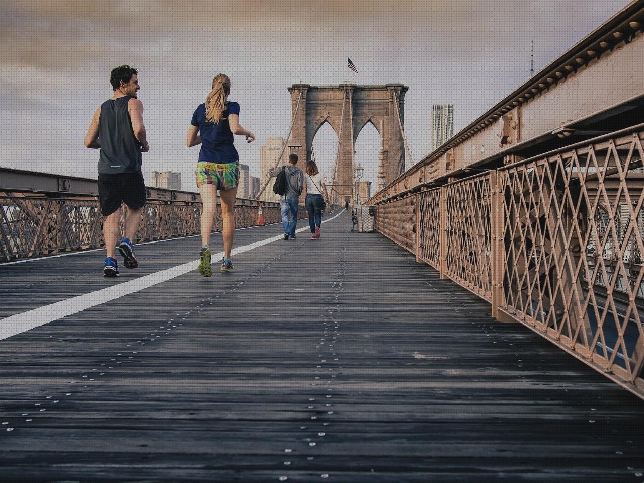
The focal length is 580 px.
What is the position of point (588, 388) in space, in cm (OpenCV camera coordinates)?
(78, 43, 172)

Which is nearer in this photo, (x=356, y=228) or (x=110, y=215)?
(x=110, y=215)

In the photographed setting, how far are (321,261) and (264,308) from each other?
278 centimetres

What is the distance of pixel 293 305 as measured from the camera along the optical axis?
320 cm

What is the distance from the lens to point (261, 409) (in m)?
1.56

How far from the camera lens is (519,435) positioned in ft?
4.51

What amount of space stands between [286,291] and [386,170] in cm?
5847

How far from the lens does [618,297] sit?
9602mm

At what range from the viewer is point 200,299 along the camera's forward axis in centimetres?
336

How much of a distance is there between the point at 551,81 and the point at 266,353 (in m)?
3.38

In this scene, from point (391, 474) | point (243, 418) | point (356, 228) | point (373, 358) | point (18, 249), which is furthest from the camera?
point (356, 228)

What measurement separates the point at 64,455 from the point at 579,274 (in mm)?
1587

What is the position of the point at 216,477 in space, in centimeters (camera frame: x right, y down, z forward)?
(-21, 48, 118)

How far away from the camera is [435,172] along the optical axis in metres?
8.77

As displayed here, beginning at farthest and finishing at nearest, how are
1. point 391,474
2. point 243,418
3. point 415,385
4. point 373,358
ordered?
point 373,358
point 415,385
point 243,418
point 391,474

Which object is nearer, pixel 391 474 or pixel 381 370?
pixel 391 474

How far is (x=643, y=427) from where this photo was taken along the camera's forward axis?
1418 mm

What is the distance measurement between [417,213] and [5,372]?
179 inches

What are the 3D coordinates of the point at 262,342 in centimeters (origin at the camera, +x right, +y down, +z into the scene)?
(-24, 40, 232)

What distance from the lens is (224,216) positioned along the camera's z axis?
4855 millimetres

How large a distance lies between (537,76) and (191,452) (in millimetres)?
4185

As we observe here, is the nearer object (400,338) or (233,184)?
(400,338)

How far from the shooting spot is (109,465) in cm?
123
